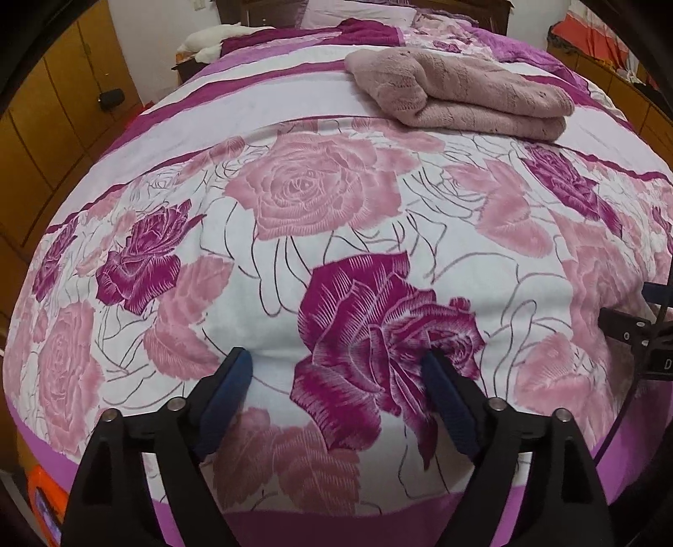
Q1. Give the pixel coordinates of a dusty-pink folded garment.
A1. (462, 90)

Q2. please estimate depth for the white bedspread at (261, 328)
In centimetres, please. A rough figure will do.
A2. 11 cm

